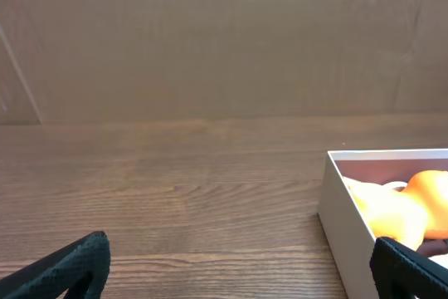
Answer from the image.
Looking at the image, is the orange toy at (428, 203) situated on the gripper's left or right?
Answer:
Right.
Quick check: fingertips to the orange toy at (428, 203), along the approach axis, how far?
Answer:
Roughly 5.4in.
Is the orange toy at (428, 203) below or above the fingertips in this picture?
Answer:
Above.
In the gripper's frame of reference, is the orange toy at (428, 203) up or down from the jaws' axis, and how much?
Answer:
3.4in down.
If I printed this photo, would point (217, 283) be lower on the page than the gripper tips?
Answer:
Yes.
